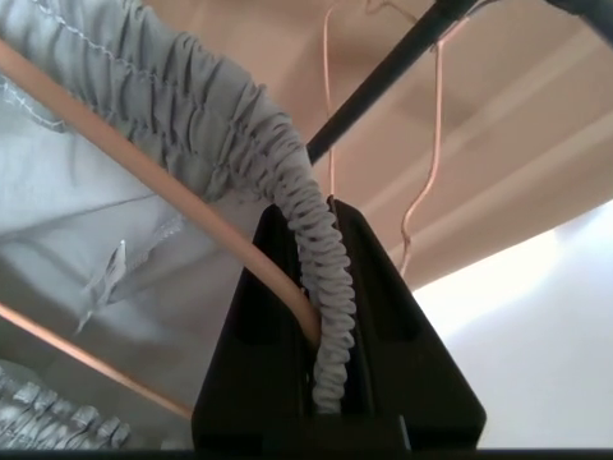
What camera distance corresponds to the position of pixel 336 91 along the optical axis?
0.77 meters

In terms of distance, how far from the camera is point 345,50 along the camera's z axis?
69.3 centimetres

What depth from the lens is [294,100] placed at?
2.517 ft

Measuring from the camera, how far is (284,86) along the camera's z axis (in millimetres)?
742

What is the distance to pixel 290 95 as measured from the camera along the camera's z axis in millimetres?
757

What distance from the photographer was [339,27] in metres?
0.65

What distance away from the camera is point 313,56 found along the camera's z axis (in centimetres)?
69.8
